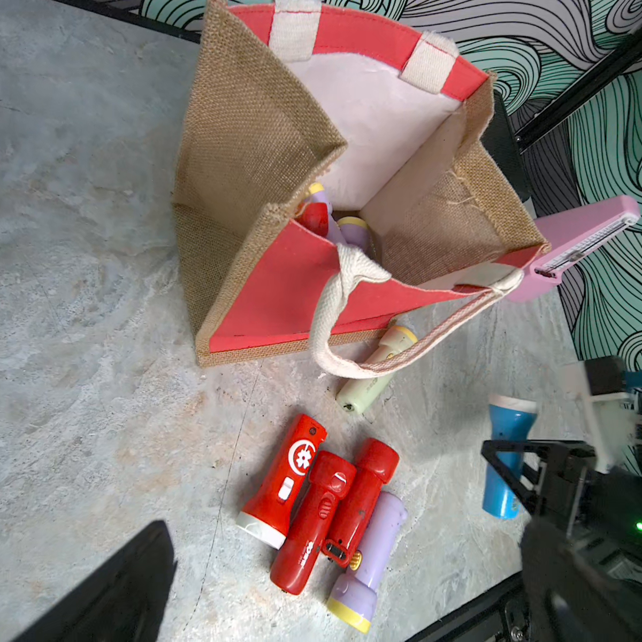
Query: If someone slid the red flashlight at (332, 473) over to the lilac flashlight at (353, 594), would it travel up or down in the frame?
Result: Down.
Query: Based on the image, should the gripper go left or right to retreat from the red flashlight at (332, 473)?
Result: Right.
